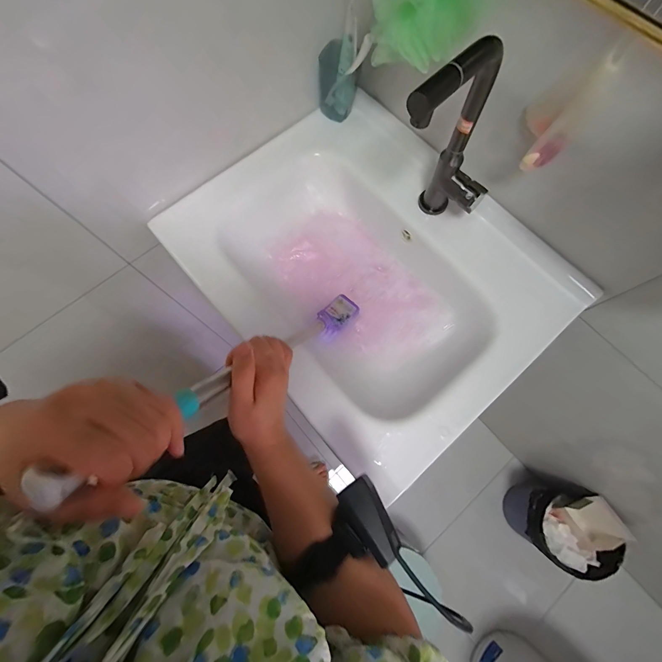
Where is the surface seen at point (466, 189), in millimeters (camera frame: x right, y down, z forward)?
(205, -215, 490)

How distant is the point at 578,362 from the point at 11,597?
1679mm

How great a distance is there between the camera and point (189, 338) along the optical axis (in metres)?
0.793

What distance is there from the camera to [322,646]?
0.176m

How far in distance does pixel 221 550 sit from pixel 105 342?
636 millimetres

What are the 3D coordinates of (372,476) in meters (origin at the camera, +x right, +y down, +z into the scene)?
(0.059, 0.205, 0.455)

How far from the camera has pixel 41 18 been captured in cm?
34.3

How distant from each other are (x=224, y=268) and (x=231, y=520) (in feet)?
1.408

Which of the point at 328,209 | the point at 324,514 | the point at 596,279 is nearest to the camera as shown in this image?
the point at 324,514

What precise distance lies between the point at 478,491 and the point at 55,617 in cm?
151.0

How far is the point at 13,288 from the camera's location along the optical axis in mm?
534

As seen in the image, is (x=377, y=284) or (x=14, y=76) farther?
(x=377, y=284)

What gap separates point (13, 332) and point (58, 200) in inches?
10.04

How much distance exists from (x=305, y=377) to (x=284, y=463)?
190mm

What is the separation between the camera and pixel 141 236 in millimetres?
612

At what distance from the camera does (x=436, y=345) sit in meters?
0.604

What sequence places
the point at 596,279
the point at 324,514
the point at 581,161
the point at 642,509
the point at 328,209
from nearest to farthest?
1. the point at 324,514
2. the point at 581,161
3. the point at 596,279
4. the point at 328,209
5. the point at 642,509

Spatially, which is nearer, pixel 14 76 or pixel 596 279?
pixel 14 76

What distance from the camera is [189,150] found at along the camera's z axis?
22.81 inches

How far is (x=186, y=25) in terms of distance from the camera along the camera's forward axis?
1.471ft

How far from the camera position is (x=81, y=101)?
0.434 meters

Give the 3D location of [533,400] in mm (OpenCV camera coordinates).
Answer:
(873, 298, 1392)

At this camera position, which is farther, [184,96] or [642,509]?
[642,509]
